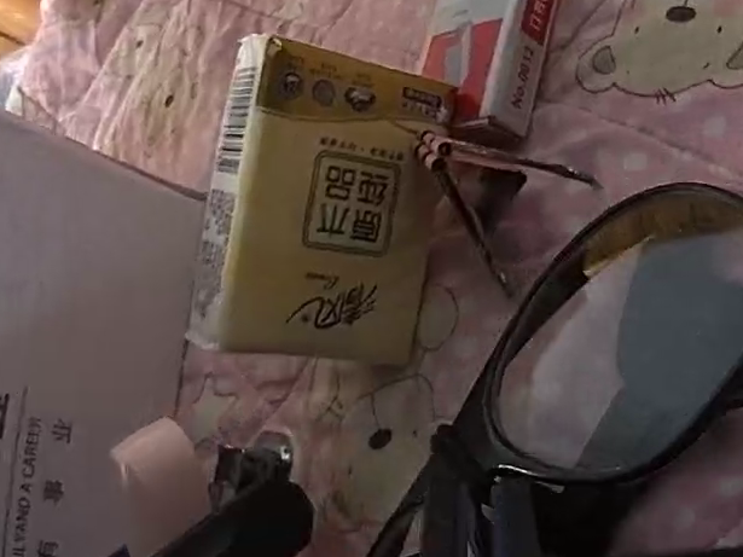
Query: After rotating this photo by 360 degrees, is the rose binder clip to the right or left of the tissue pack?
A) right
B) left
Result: A
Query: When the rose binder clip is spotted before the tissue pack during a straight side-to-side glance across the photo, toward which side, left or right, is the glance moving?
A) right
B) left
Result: B
